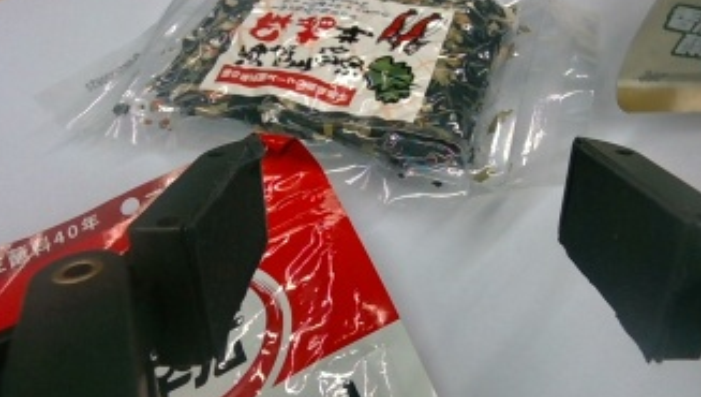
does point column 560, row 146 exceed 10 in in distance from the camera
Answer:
no
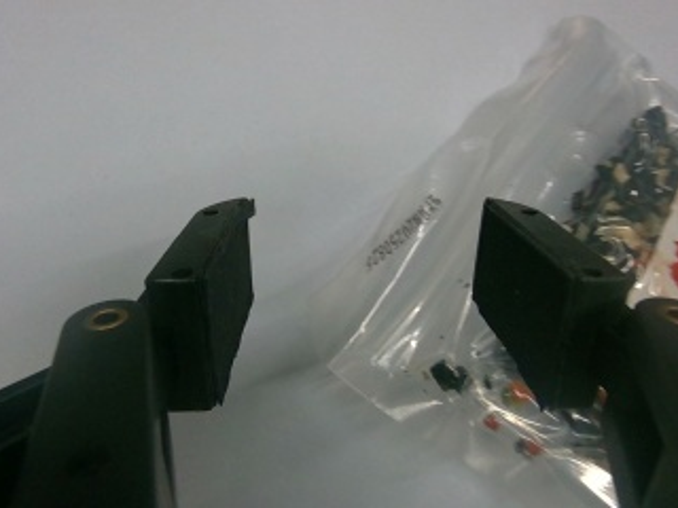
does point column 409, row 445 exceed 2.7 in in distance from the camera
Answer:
yes
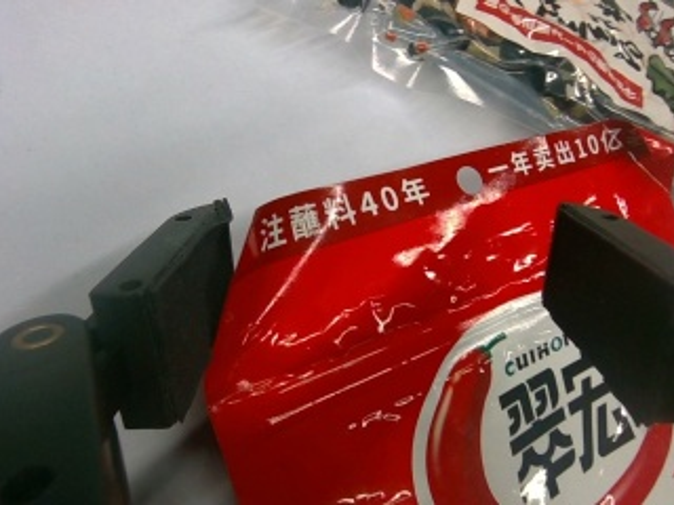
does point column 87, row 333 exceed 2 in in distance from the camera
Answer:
yes
